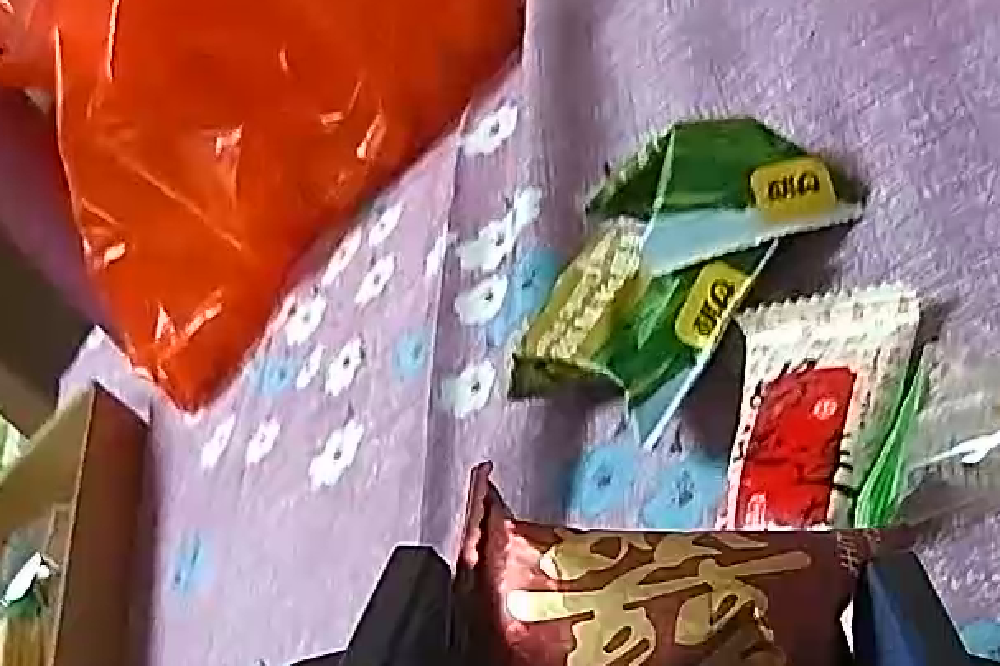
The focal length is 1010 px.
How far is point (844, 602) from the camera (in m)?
0.111
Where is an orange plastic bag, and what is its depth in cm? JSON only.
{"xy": [246, 35], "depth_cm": 38.2}
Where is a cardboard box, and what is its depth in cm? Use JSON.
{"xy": [89, 520], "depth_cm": 37.3}
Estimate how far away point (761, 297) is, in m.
0.234
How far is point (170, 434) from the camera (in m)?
0.437
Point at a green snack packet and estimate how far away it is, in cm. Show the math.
Pixel: (722, 185)
Edge pixels: (612, 219), (817, 156)
Apparent size = sqrt((817 - 612)^2 + (219 - 156)^2) = 214 px
Physical size: about 5.3 cm
Depth = focal length * physical size / apparent size = 1010 * 5.3 / 214 = 25.0 cm
